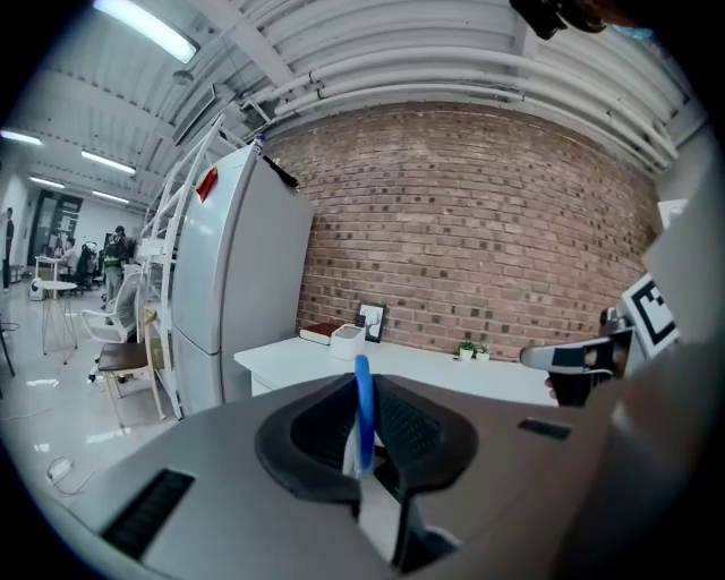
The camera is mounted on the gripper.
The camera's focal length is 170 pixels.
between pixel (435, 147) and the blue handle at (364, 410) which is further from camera Pixel (435, 147), it's more distant.
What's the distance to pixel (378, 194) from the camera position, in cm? Roughly 97.7 cm.
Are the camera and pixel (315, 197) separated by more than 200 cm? No
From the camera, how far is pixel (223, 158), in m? The depth is 0.545 m.
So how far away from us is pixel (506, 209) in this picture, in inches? Around 29.1 in.
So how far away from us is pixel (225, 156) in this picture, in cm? Close to 54.0 cm.
